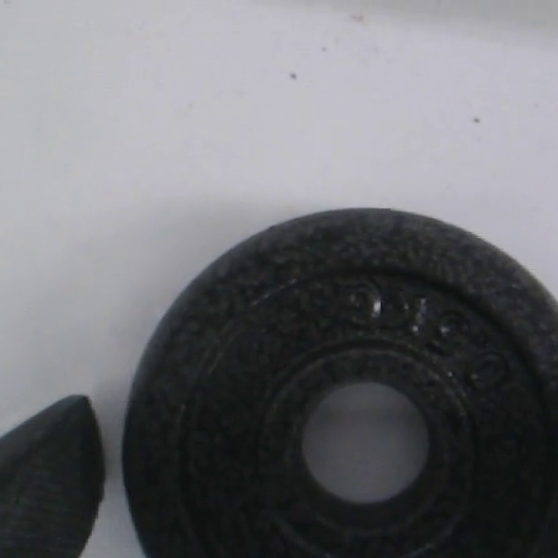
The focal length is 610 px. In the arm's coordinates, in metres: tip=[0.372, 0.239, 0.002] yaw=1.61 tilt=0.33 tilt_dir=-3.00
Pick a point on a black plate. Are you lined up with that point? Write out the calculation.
Black plate: pixel (365, 420)
Going straight down, the gripper lands at: (356, 442)
Error right in the image ≈ 0.001 m
Error up in the image ≈ 0.005 m
Image right, in the arm's axes = (cos(yaw), sin(yaw)) = (cos(1.61), sin(1.61)) = (-0.039, 0.999)
Image up, in the arm's axes = (-sin(yaw), cos(yaw)) = (-0.999, -0.039)
Move = error right · image right + error up · image up = 0.001 · (-0.039, 0.999) + 0.005 · (-0.999, -0.039) = (-0.005, 0.001) m
Goal = tip + move = (0.372, 0.239) + (-0.005, 0.001) = (0.367, 0.240) m
Distance to move = √((-0.005)² + 0.001²) = 0.005 m
Lined up (within 0.02 m)? 0.005 < 0.02, so yes
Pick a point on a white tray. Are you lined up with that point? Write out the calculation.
White tray: pixel (326, 112)
Going straight down, the gripper lands at: (356, 442)
Error right in the image ≈ -0.007 m
Error up in the image ≈ 0.065 m
Image right, in the arm's axes = (cos(yaw), sin(yaw)) = (cos(1.61), sin(1.61)) = (-0.039, 0.999)
Image up, in the arm's axes = (-sin(yaw), cos(yaw)) = (-0.999, -0.039)
Move = error right · image right + error up · image up = -0.007 · (-0.039, 0.999) + 0.065 · (-0.999, -0.039) = (-0.065, -0.010) m
Goal = tip + move = (0.372, 0.239) + (-0.065, -0.010) = (0.307, 0.229) m
Distance to move = √((-0.065)² + (-0.010)²) = 0.066 m
Lined up (within 0.02 m)? 0.066 ≥ 0.02, so no
